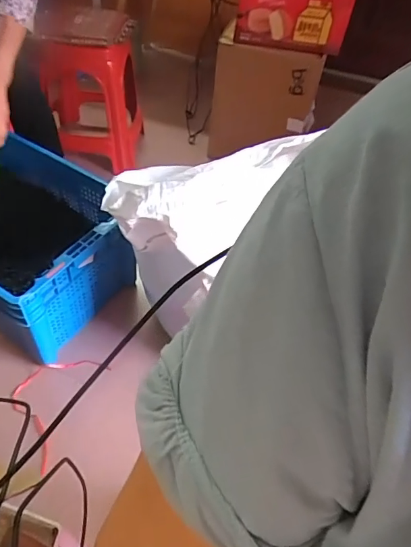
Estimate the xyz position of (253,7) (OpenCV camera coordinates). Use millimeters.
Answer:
(145, -808, 1312)

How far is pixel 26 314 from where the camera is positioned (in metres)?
0.876

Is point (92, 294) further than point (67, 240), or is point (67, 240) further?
point (67, 240)

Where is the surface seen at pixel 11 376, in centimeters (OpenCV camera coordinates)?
(-47.8, 25.5, 108.2)

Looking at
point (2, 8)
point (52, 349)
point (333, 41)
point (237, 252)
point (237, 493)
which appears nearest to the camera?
point (237, 493)

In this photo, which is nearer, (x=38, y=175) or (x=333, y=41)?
(x=38, y=175)

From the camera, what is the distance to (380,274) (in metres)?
0.141

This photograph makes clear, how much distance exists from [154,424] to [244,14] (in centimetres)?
141.6

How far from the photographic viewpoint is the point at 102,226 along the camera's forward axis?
97.7cm

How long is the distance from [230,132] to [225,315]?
1504 mm

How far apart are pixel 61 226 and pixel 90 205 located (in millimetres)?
146

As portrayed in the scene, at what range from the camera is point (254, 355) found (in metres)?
0.176

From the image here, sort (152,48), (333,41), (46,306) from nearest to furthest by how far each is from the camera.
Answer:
(46,306)
(333,41)
(152,48)

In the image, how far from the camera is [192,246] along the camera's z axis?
2.459ft

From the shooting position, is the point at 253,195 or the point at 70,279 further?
the point at 70,279

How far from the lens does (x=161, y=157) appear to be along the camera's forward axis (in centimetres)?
181.5

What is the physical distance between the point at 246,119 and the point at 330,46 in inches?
13.64

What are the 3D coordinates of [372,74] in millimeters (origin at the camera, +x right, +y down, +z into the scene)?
(940, -1122, 2471)

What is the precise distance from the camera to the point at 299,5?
130.7 cm

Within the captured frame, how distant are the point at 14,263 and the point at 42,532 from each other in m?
0.925

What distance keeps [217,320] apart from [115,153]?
150.3cm

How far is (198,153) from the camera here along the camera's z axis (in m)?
1.835

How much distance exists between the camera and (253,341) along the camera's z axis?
17.7 centimetres
